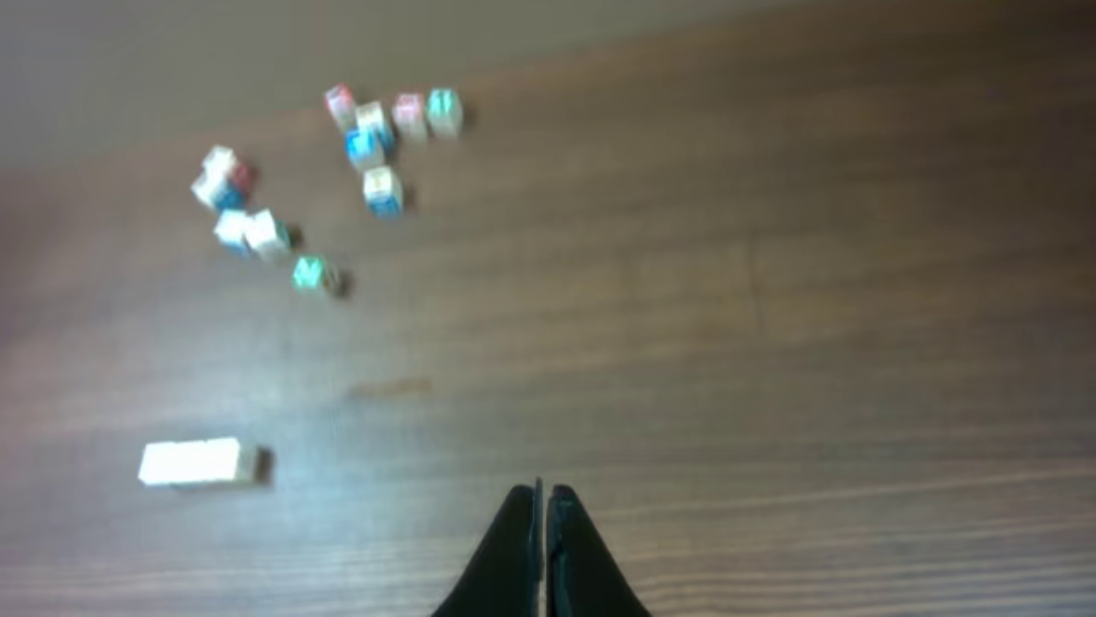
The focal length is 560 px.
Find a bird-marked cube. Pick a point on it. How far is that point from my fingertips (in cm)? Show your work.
Where the fingertips would meet: pixel (541, 511), depth ≈ 9.5 cm
Bird-marked cube: pixel (382, 189), depth ≈ 56.9 cm
Forward = object depth - fingertip depth = 56.9 - 9.5 = 47.4 cm
Right of the fingertips ≈ -16.4 cm
Down from the fingertips ≈ -15.5 cm
Total distance = sqrt(forward^2 + right^2 + down^2) = sqrt(47.4^2 + (-16.4)^2 + (-15.5)^2) = 52.5 cm
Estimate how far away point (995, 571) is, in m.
0.37
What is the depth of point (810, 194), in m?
0.51
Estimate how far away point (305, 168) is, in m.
0.64
